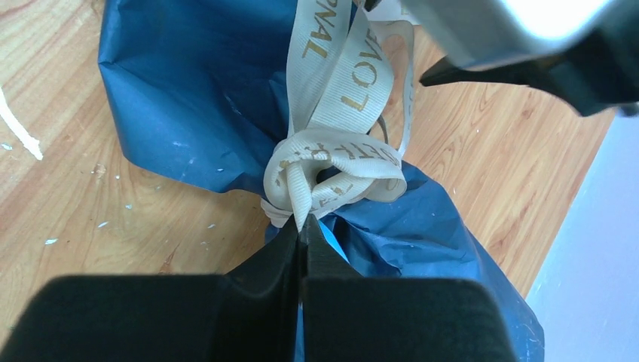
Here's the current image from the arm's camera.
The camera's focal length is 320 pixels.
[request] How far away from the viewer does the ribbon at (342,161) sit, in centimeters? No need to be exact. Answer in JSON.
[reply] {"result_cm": 12}
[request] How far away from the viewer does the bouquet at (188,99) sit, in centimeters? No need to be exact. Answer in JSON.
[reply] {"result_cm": 12}
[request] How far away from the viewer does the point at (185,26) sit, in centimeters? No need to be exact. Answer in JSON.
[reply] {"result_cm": 12}
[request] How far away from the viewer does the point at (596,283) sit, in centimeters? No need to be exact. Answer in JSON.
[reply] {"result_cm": 46}
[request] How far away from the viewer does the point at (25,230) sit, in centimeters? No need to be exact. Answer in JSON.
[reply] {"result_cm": 14}
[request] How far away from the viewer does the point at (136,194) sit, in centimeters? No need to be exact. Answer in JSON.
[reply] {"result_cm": 17}
